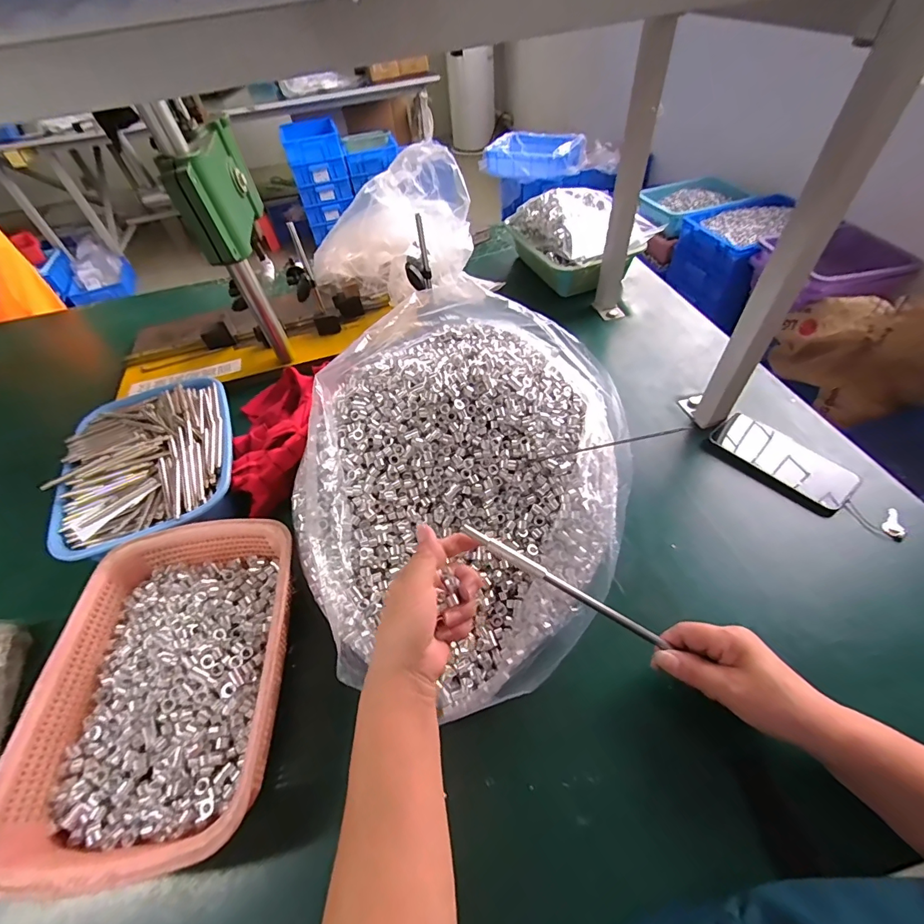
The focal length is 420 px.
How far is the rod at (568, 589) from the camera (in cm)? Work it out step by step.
Endpoints: (462, 529), (668, 645)
Real span ≈ 21.1 cm
Apparent span = √((668 − 462)² + (645 − 529)²) = 236 px
Depth = focal length × real span ÷ apparent span = 420 × 21.1 ÷ 236 = 37.6 cm
